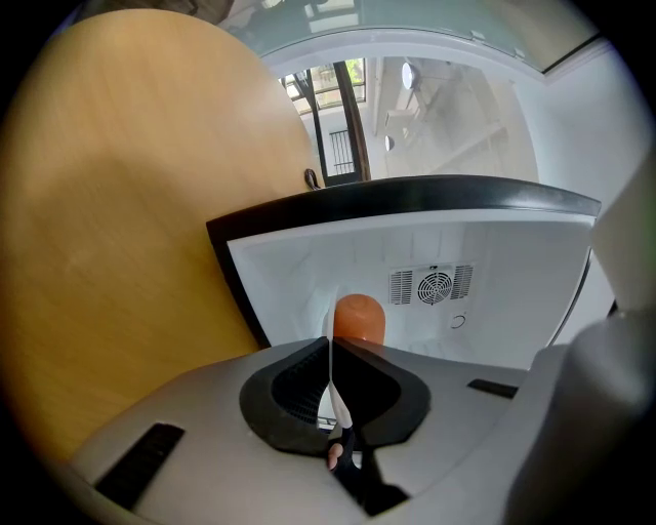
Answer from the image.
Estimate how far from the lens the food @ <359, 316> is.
11.9 cm
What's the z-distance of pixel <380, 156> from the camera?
345.1 cm
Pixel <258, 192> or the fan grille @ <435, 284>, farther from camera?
the fan grille @ <435, 284>
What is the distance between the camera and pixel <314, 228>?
9.9 cm
